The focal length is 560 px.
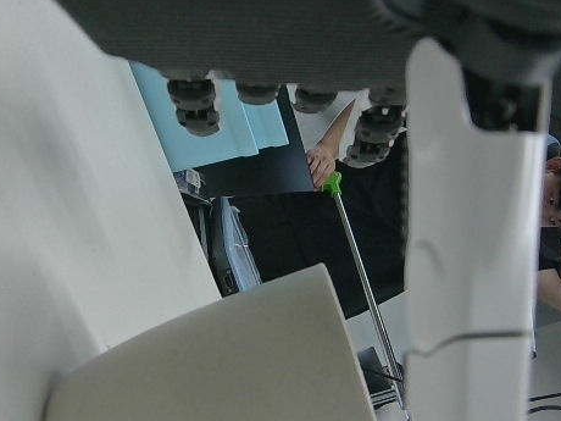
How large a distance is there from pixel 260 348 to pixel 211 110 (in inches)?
2.94

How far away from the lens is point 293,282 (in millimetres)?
190

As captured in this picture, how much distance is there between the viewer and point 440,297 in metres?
0.081

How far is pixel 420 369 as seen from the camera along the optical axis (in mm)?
87

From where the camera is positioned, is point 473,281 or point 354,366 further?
point 354,366

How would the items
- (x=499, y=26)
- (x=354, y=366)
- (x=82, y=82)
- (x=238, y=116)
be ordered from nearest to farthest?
(x=499, y=26)
(x=354, y=366)
(x=82, y=82)
(x=238, y=116)

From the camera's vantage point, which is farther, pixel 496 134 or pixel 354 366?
pixel 354 366

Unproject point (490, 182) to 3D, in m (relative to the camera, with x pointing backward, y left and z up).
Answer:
(-0.074, -0.027, 0.004)

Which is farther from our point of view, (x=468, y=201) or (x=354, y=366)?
(x=354, y=366)

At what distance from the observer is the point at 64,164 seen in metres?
0.278

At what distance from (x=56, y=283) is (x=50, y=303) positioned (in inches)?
0.51

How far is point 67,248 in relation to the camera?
0.822 feet

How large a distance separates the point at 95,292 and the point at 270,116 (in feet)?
1.050

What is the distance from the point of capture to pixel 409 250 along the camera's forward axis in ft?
0.279

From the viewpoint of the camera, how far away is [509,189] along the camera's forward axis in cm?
7.4

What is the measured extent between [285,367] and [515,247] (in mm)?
104

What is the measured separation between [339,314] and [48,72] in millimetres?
215

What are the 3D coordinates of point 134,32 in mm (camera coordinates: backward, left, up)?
(-84, 22, 27)

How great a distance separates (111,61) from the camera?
0.448 metres

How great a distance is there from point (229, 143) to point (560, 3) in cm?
50.2

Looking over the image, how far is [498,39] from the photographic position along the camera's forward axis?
6.8cm

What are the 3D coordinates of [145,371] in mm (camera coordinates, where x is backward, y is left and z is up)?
(-180, 44, -52)

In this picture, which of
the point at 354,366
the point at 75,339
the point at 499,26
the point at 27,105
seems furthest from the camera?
the point at 27,105
